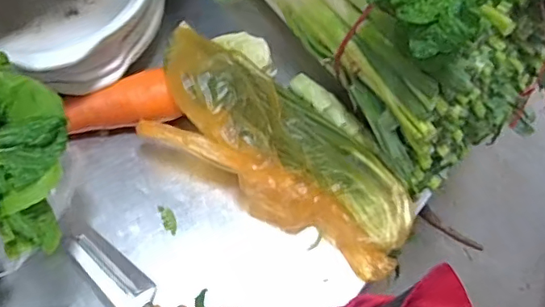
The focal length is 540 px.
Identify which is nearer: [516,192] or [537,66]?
[537,66]

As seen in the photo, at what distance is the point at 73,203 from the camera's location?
693mm

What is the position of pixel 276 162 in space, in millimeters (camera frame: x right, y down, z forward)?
(4, 11, 649)

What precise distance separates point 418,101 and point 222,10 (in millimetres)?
399

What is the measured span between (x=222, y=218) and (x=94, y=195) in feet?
0.56

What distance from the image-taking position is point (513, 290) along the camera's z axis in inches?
61.68

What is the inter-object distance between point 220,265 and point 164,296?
7.7cm

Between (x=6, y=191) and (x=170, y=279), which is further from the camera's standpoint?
(x=170, y=279)

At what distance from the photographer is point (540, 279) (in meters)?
1.55

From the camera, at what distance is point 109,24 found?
67.7cm

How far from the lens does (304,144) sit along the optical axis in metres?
0.66

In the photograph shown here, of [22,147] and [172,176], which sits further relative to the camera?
[172,176]

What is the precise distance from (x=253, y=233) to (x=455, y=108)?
0.30m

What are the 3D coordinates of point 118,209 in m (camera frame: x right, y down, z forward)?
(-0.201, 0.073, 0.697)

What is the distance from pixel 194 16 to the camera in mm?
877

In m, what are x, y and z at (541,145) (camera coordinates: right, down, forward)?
(0.866, -0.027, 1.728)

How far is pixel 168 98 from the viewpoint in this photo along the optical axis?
69.7 cm

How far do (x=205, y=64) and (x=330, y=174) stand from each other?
0.668 feet

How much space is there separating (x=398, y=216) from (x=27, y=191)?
0.42 m

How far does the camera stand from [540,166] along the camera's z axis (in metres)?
1.71

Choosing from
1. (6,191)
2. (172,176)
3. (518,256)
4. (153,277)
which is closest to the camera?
(6,191)

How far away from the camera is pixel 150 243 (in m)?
0.68

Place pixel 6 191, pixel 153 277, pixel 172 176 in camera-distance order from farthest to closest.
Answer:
pixel 172 176 > pixel 153 277 > pixel 6 191
